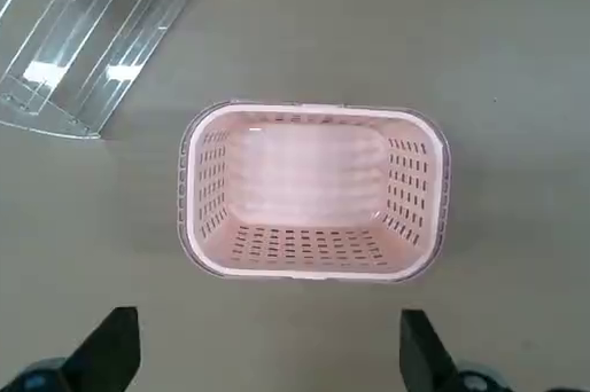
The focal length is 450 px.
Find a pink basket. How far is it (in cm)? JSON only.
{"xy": [315, 193], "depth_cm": 66.7}
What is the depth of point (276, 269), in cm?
51.1
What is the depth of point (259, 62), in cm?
64.8
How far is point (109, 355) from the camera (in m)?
0.119
